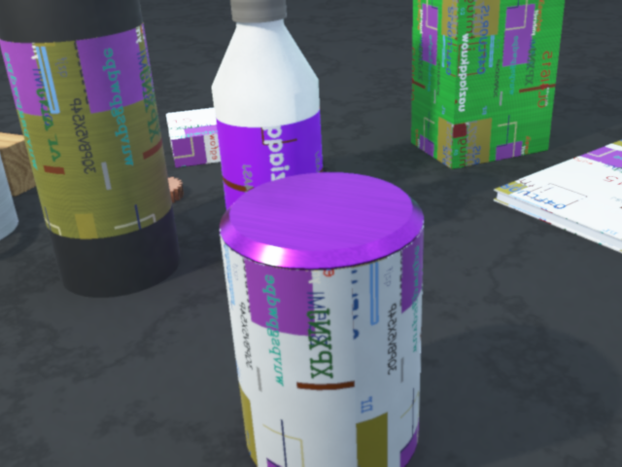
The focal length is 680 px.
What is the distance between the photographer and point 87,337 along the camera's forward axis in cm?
37.4

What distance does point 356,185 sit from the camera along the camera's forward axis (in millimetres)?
263

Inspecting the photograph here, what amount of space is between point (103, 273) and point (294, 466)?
19.5 cm

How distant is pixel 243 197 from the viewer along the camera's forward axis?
10.16 inches

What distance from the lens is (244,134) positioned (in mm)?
379

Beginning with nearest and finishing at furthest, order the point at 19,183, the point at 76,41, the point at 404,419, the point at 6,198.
1. the point at 404,419
2. the point at 76,41
3. the point at 6,198
4. the point at 19,183

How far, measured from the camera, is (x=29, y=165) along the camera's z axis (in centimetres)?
56.5

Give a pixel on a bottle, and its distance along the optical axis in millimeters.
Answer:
(264, 102), 369 millimeters

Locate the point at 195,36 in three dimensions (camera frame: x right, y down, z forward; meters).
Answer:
(-0.189, -0.323, 1.124)

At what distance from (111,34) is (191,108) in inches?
15.97

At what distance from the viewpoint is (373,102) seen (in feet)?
2.425

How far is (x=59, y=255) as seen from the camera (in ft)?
1.339

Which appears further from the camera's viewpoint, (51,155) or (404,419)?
(51,155)

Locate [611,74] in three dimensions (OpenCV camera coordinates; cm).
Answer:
(35.0, -18.5, 79.0)

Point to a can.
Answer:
(327, 319)

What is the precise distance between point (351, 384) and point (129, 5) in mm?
237

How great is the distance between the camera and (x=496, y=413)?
0.305 m

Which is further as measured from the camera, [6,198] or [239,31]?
[6,198]

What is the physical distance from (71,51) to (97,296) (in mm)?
145
